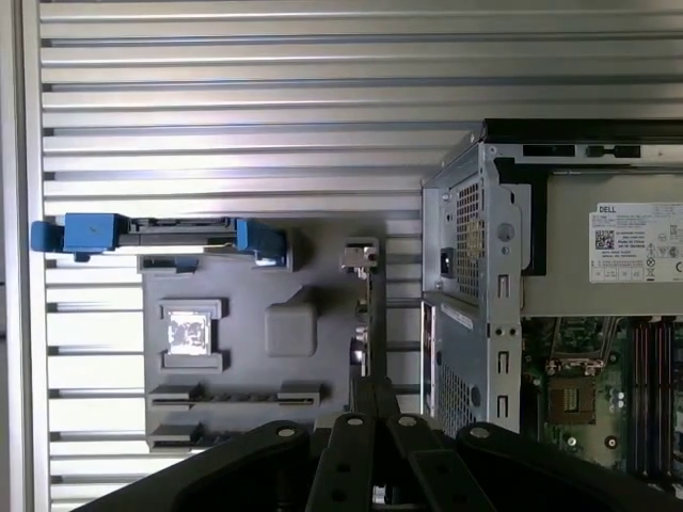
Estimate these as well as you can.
Operator: depth from camera for the spot at (184, 432)
[millimeters]
Robot: 361 millimeters.
Operator: is the spot at (421, 484) further away than 39 millimeters from cam
Reply YES or NO.
Robot: YES.
Operator: If you stretched a string from the spot at (653, 442) straight to the spot at (113, 352), how long would it be (millimeters)?
Robot: 486 millimeters.
Operator: Judge whether the spot at (368, 76) lies more than 200 millimeters away from the camera. Reply YES or NO.
Robot: YES.
Operator: How distant is the spot at (184, 432) from the spot at (421, 484) (millimeters)?
Robot: 335 millimeters.
Operator: What's the z-distance of the spot at (143, 105) from the camera (millimeters)?
Robot: 379 millimeters.
Operator: Camera-to-spot at (377, 333) range (millimeters)?
Robot: 376 millimeters.
